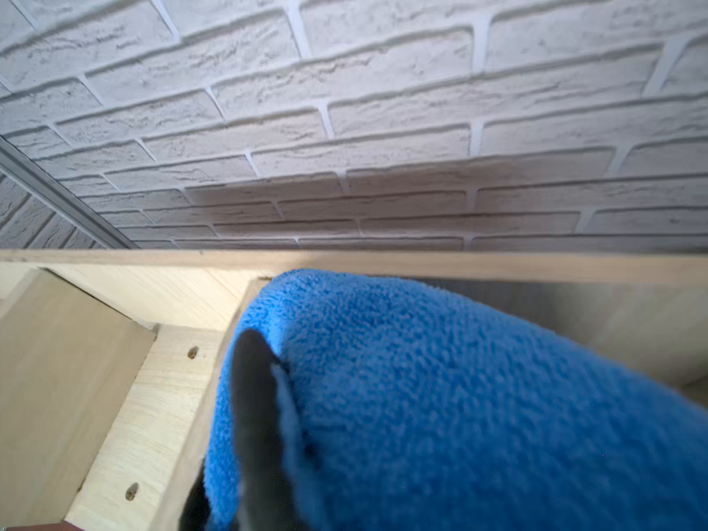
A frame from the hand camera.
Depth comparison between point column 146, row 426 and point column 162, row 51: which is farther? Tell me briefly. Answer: Point column 162, row 51.
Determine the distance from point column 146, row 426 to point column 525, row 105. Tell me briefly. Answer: 0.448 m
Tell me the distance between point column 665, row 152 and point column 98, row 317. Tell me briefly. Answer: approx 0.557 m
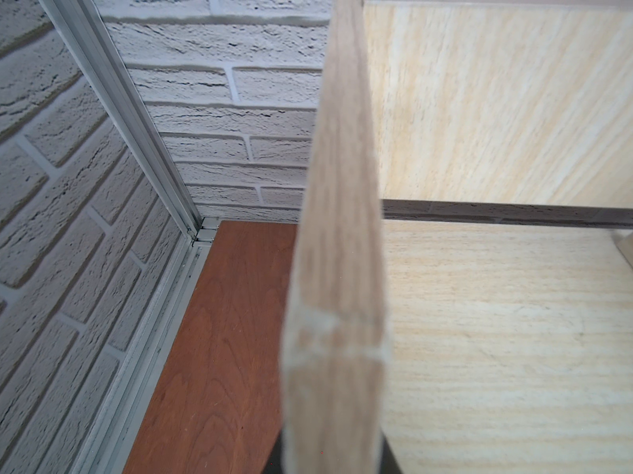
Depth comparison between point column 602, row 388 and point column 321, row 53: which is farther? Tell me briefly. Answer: Point column 321, row 53.
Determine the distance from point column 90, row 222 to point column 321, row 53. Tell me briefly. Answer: 0.354 m
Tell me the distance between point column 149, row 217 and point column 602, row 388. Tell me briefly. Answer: approx 0.543 m
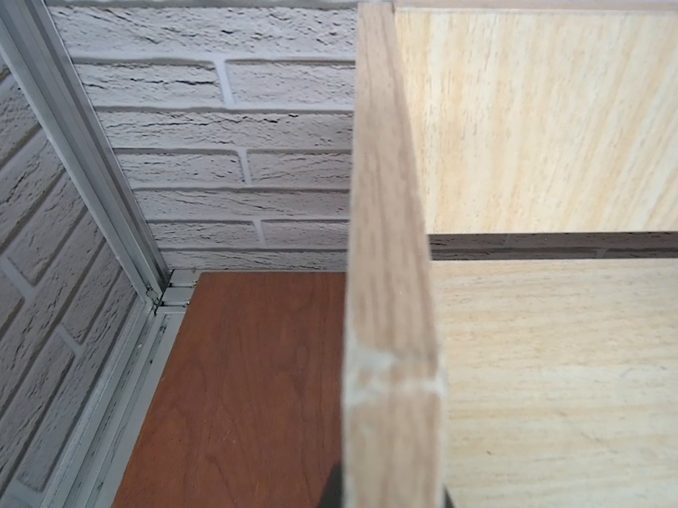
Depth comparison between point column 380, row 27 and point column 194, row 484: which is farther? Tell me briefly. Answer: Point column 194, row 484.
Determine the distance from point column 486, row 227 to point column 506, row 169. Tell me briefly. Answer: 0.027 m
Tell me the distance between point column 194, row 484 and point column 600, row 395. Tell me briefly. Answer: approx 0.359 m
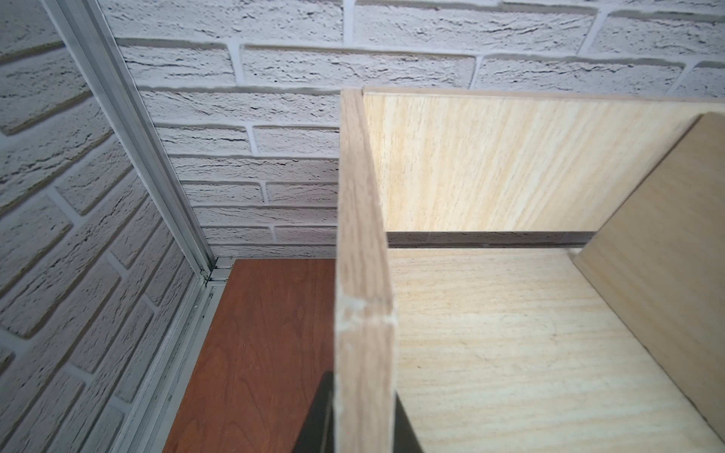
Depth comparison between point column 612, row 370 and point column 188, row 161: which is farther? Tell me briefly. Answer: Point column 188, row 161.
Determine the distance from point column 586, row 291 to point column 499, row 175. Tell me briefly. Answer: 0.122 m
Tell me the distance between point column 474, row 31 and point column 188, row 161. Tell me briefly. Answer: approx 0.446 m
